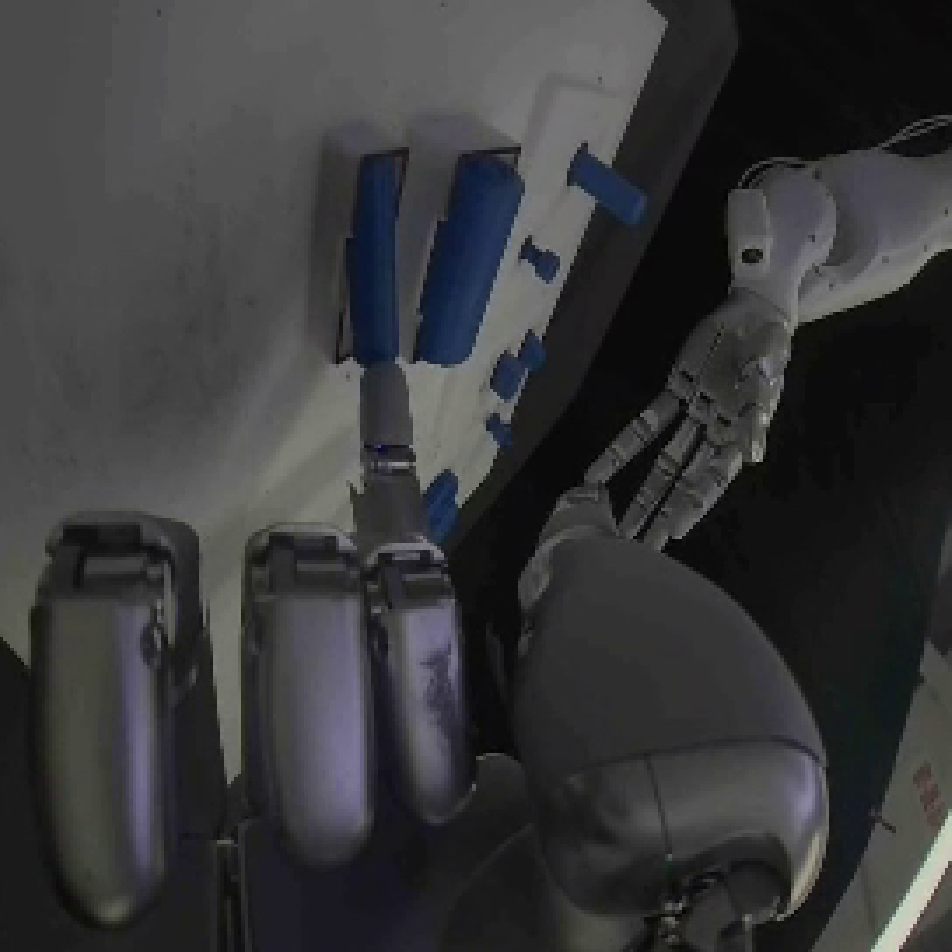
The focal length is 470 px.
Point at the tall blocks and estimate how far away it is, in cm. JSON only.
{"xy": [474, 246], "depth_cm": 14.9}
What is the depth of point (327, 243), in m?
0.129
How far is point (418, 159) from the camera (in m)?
0.124
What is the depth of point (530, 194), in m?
0.212
